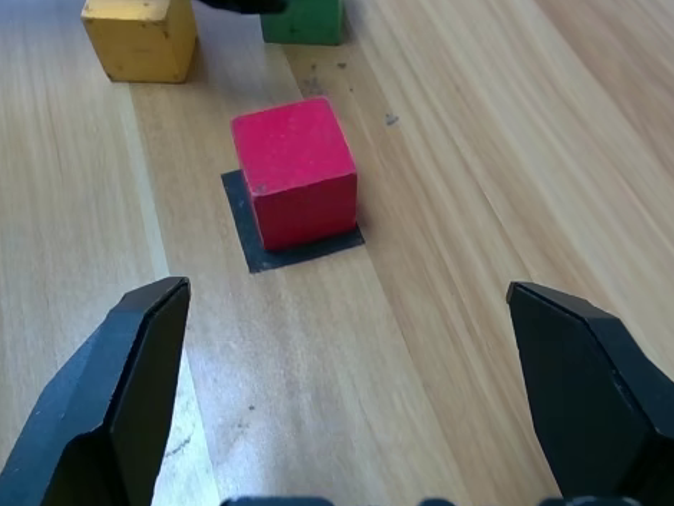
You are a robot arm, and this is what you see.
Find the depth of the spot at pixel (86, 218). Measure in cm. About 24.0 centimetres from the camera.
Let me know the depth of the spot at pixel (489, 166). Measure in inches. About 10.0 inches.
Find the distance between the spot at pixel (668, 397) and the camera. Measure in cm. Close to 8.6 centimetres.
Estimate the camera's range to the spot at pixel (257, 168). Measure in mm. Estimated at 205 millimetres.
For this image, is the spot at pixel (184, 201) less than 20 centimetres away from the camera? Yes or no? No.
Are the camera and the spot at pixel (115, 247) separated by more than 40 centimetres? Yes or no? No.
